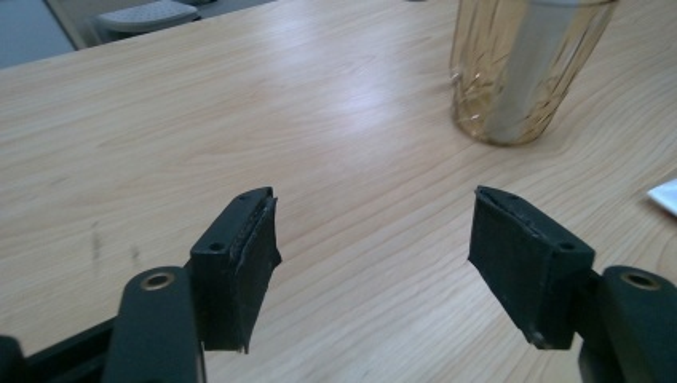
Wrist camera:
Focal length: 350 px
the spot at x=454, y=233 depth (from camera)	206 mm
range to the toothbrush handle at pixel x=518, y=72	214 mm
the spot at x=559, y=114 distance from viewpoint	277 mm
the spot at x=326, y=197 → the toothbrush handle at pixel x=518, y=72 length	143 mm
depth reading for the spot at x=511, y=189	228 mm
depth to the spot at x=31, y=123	288 mm
